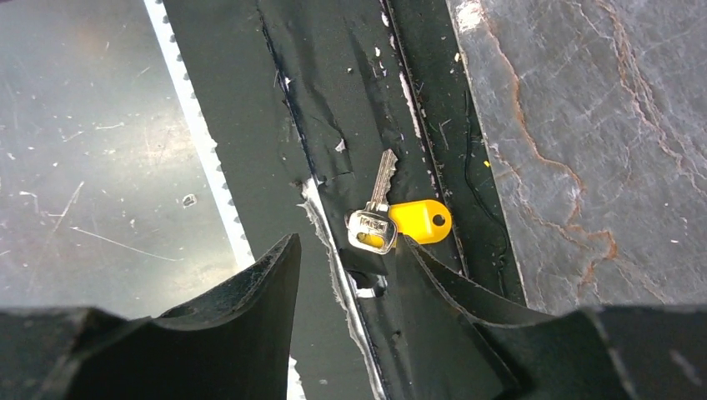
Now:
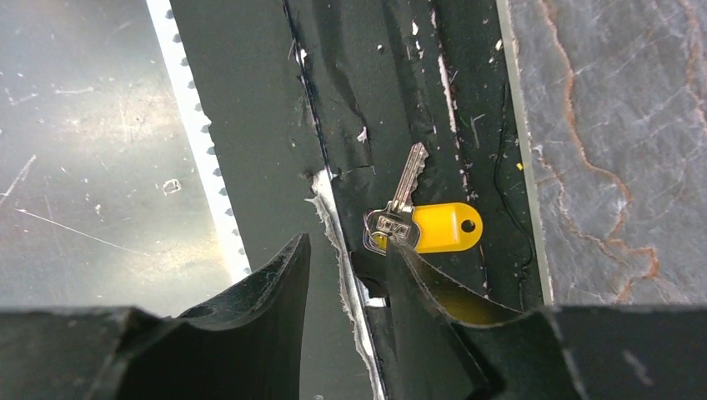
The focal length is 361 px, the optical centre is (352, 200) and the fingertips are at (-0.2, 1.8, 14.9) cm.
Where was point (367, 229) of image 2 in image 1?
[351, 227]
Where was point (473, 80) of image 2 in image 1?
[437, 90]
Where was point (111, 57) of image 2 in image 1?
[136, 96]
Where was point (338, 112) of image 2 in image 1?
[319, 127]
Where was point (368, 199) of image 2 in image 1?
[351, 201]
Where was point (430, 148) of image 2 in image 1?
[400, 153]
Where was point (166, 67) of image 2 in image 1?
[179, 101]
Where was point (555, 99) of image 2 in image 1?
[505, 102]
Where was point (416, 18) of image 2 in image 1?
[377, 43]
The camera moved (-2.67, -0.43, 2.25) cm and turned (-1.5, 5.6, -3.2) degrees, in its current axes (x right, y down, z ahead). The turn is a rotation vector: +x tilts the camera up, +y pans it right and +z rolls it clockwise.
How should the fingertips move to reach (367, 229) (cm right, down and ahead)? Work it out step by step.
In image 1: (351, 227)
Lens distortion: small
Without the rotation = (351, 227) rotated by (1.5, -5.6, 3.2) degrees = (314, 217)
Parallax in x = 314 - 367 = -53 px
Pixels from centre = 314 - 352 = -38 px
Depth = (focal length * move right - pixels from centre * move ahead) / parallax = (361 * (-2.67) - (-38) * 2.25) / (-53) = (-963.87 - (-85.5)) / (-53) = -878.37 / (-53) = 16.6 cm
Right of the camera = (x - centre x) * depth / focal length = (367 - 352) * 16.6 / 361 = 0.7 cm
Down from the camera = (y - centre y) * depth / focal length = (229 - 200) * 16.6 / 361 = 1.3 cm
Offset = (right, down, depth) - fingertips = (0.7, 1.3, 16.6) - (-0.2, 1.8, 14.9) = (0.9, -0.5, 1.7) cm
Between the fingers? maybe
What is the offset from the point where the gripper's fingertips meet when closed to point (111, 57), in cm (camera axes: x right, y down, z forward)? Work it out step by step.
In image 1: (136, 96)
Lens distortion: small
Without the rotation = (136, 96) rotated by (1.5, -5.6, 3.2) degrees = (90, 64)
Parallax in x = 90 - 111 = -21 px
Pixels from centre = 90 - 352 = -262 px
Depth = (focal length * move right - pixels from centre * move ahead) / parallax = (361 * (-2.67) - (-262) * 2.25) / (-21) = (-963.87 - (-589.5)) / (-21) = -374.37 / (-21) = 17.8 cm
Right of the camera: about -12.0 cm
Down from the camera: about -7.2 cm
Offset = (right, down, depth) - fingertips = (-12.0, -7.2, 17.8) - (-0.2, 1.8, 14.9) = (-11.8, -9.0, 2.9) cm
Between the fingers? no
